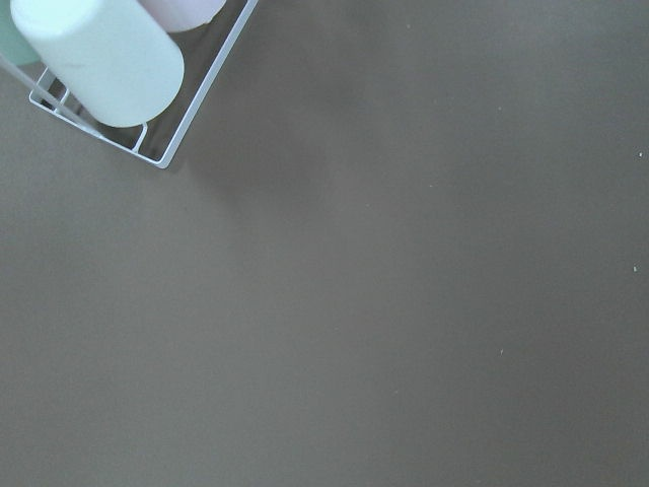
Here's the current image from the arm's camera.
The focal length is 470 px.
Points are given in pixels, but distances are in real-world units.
[INFO] point-to-point distance the point at x=386, y=119–the point at x=557, y=396: 266 mm
[INFO] point-to-point distance the point at x=512, y=155–the point at x=414, y=256: 121 mm
[INFO] point-to-point distance the point at x=393, y=225–the point at x=265, y=48: 194 mm
[INFO] camera-to-point at x=393, y=225 distance: 395 mm
[INFO] camera depth of the point at x=265, y=48: 417 mm
[INFO] measured depth of the point at x=386, y=119: 407 mm
[INFO] range to the point at x=512, y=155: 400 mm
